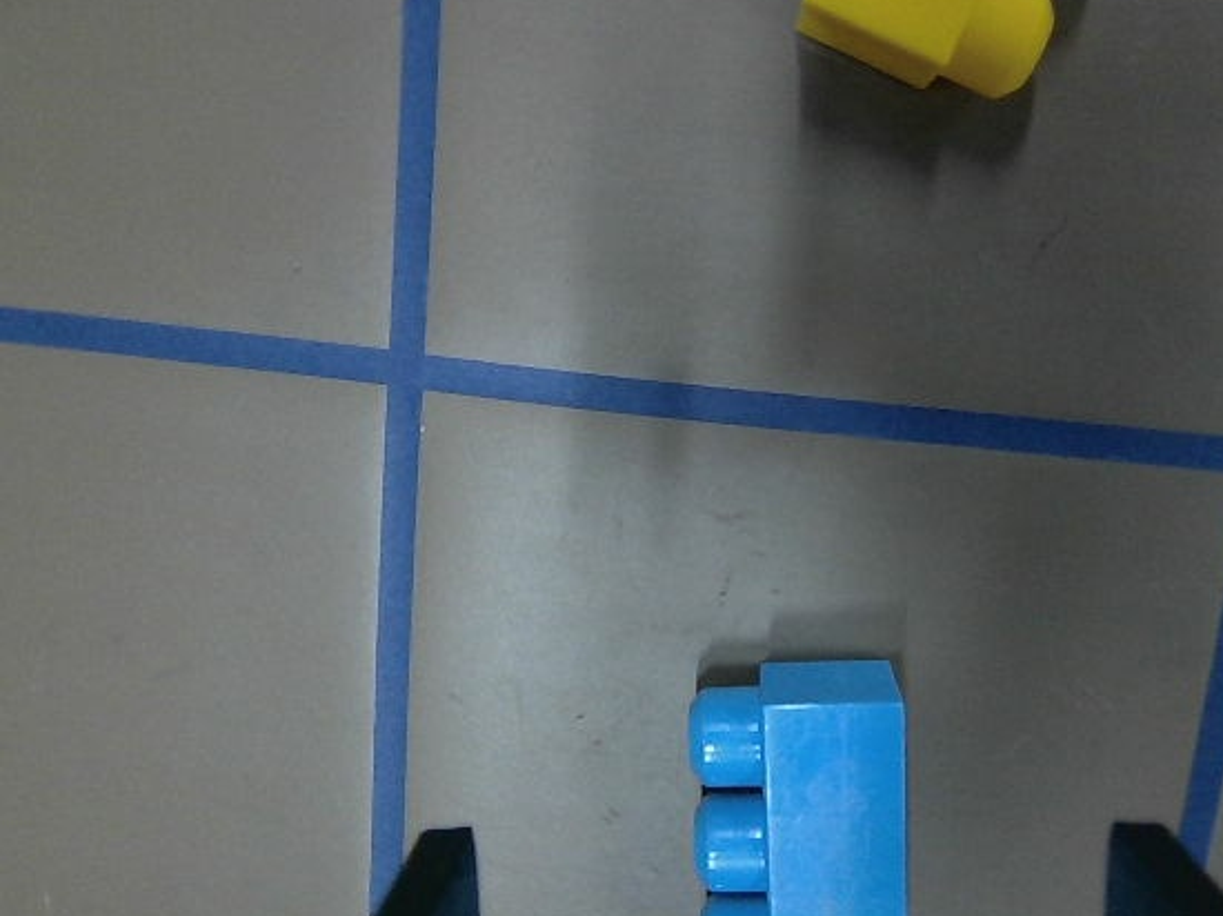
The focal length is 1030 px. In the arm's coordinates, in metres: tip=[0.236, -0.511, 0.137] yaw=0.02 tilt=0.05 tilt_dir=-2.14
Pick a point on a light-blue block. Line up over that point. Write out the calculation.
Light-blue block: pixel (797, 754)
Going straight down, the gripper lands at: (776, 595)
Gap right in the picture ≈ 0.004 m
Gap up in the picture ≈ -0.036 m
Picture right, in the arm's axes = (cos(yaw), sin(yaw)) = (cos(0.02), sin(0.02)) = (1.000, 0.020)
Picture up, in the arm's axes = (-sin(yaw), cos(yaw)) = (-0.020, 1.000)
Move = gap right × picture right + gap up × picture up = 0.004 × (1.000, 0.020) + (-0.036) × (-0.020, 1.000) = (0.005, -0.036) m
Goal = tip + move = (0.236, -0.511) + (0.005, -0.036) = (0.241, -0.547) m
Length of the move = √(0.005² + (-0.036)²) = 0.036 m
Lined up before the move (within 0.02 m)? 0.036 ≥ 0.02, so no
